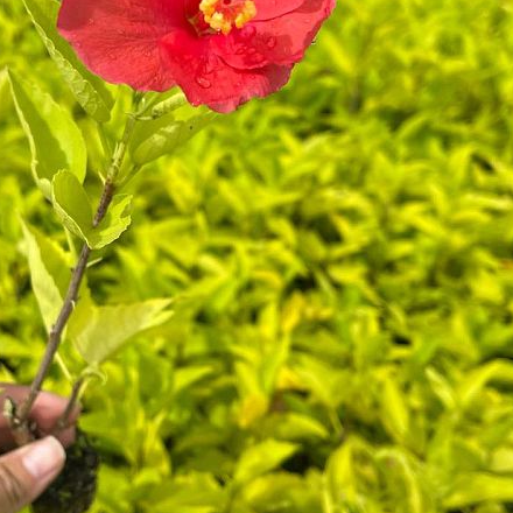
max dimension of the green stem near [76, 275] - 14.4 cm
